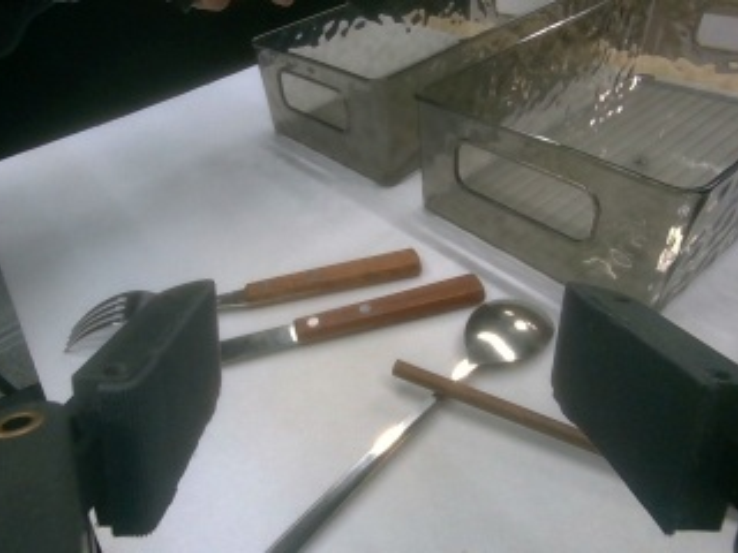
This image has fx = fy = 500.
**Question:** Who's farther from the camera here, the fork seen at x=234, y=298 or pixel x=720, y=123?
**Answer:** Pixel x=720, y=123 lies farther out.

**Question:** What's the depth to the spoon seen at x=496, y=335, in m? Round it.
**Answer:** Maybe 0.25m.

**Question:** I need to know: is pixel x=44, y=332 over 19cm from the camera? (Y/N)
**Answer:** Y

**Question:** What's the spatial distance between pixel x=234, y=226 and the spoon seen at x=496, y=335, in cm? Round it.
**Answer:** It comes to 19cm.

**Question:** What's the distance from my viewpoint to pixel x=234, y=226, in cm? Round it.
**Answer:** Roughly 34cm.

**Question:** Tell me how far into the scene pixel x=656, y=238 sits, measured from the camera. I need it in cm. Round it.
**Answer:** Somewhere near 21cm.

